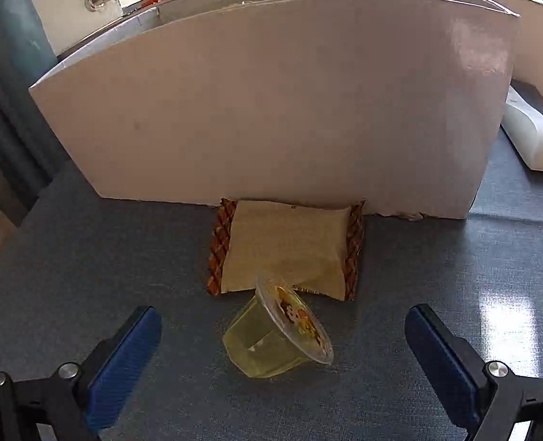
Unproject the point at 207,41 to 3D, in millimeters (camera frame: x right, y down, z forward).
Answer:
(-26, -73, 102)

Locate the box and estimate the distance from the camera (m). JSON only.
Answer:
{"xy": [286, 117], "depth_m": 0.126}

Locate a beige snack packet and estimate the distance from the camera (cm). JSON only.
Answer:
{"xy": [288, 253], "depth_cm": 14.2}

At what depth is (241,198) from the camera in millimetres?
179

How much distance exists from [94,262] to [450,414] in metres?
0.22

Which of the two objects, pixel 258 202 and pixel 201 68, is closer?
pixel 201 68

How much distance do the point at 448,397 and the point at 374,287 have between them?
2.88 inches

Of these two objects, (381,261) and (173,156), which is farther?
(173,156)

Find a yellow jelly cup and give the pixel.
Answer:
[279, 334]

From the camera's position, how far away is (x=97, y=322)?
15.2 cm

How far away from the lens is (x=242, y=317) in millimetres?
118

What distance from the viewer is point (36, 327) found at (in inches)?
6.13

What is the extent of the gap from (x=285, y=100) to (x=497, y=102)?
9.2 cm

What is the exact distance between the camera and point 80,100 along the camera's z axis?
0.14m

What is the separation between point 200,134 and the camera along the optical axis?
0.476 ft

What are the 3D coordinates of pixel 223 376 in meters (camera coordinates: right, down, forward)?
(-0.023, 0.072, 0.122)

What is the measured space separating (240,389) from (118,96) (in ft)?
0.52

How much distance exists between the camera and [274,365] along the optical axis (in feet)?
0.36

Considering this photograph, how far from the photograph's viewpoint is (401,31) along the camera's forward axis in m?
0.08

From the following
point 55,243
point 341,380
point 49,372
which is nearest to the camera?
point 341,380
